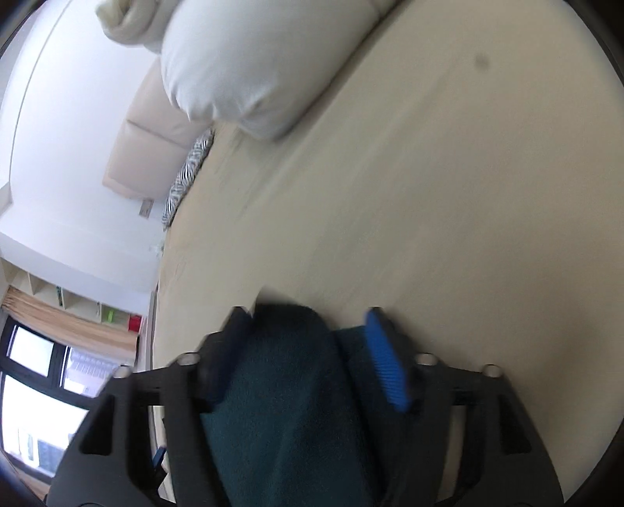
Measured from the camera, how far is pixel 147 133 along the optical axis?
108.4 cm

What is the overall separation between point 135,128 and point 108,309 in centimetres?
161.7

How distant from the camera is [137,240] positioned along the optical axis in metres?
1.611

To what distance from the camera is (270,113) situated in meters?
0.224

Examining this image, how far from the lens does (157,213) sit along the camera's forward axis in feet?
5.157

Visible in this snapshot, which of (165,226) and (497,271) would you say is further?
(165,226)

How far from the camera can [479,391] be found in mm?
51

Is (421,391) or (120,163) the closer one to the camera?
(421,391)

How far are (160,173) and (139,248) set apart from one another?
76.1cm

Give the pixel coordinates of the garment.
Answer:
(281, 390)

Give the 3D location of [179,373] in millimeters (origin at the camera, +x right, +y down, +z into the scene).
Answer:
(-41, 38, 62)

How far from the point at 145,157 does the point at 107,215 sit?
67.5 cm

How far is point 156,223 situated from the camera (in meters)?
1.611

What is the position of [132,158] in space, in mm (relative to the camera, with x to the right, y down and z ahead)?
(-1109, -606, 1147)

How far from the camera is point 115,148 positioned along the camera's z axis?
3.538 feet

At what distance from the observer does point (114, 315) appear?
5.582 feet

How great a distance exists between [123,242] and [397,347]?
2158mm

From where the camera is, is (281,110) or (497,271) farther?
(281,110)
